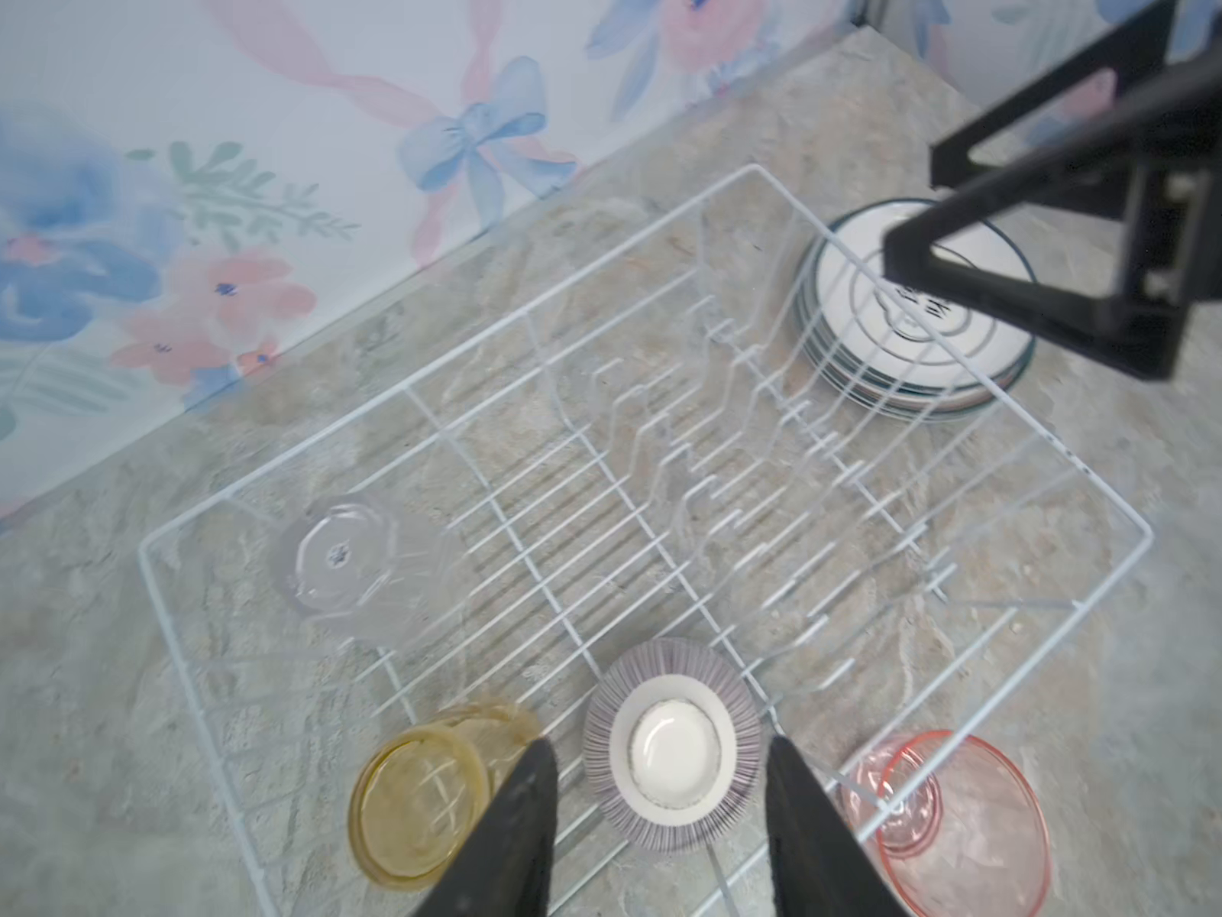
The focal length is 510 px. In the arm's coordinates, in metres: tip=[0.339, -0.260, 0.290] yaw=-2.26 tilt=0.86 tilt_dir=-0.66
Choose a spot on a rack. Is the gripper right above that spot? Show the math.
Rack: pixel (665, 485)
Spot straight below the gripper: (668, 723)
Offset right in the picture ≈ -0.001 m
Offset up in the picture ≈ 0.159 m
Picture right, in the arm's axes = (cos(yaw), sin(yaw)) = (cos(-2.26), sin(-2.26)) = (-0.636, -0.772)
Picture up, in the arm's axes = (-sin(yaw), cos(yaw)) = (0.772, -0.636)
Move = offset right × picture right + offset up × picture up = -0.001 × (-0.636, -0.772) + 0.159 × (0.772, -0.636) = (0.123, -0.100) m
New position = tip + move = (0.339, -0.260) + (0.123, -0.100) = (0.462, -0.360) m
Length of the move = √(0.123² + (-0.100)²) = 0.159 m
Lined up (within 0.02 m)? 0.159 ≥ 0.02, so no
